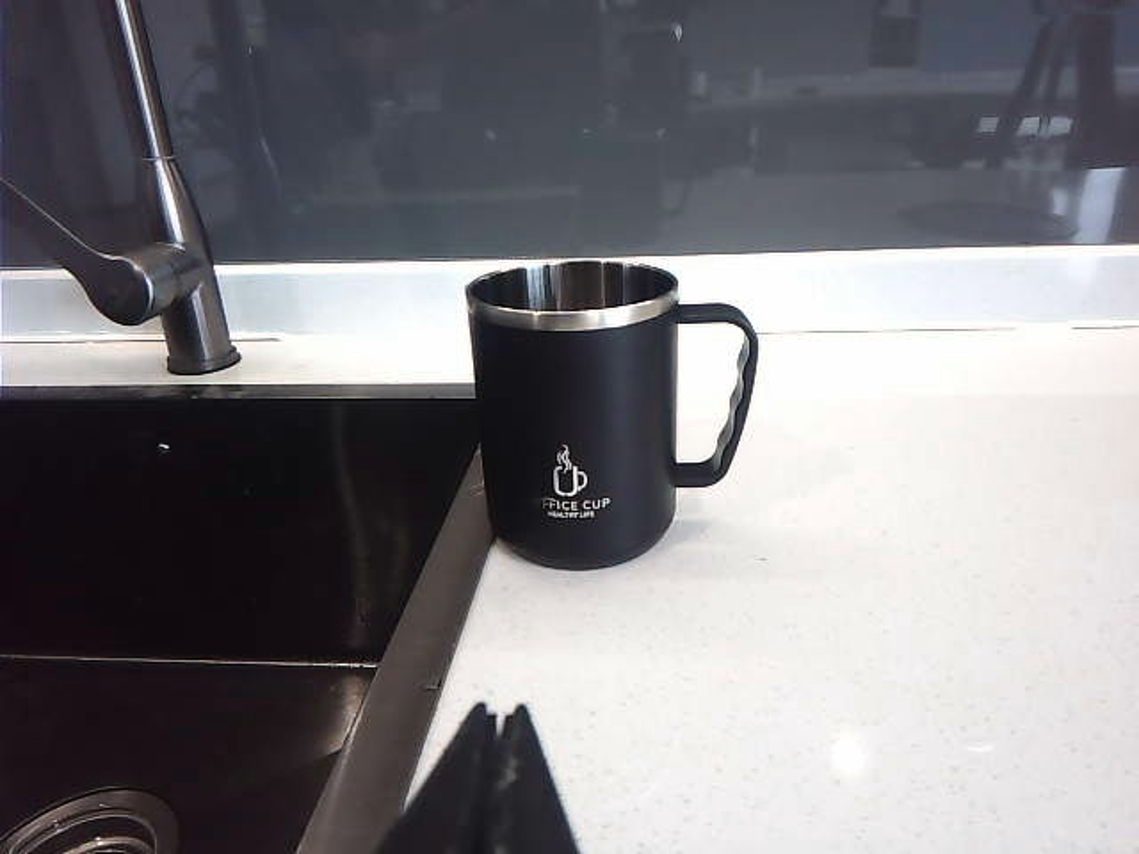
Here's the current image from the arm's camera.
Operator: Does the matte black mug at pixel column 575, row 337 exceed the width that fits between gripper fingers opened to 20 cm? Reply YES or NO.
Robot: NO
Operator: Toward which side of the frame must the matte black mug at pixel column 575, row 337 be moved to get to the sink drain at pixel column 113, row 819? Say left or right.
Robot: left
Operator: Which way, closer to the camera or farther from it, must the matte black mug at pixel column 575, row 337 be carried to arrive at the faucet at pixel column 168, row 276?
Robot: farther
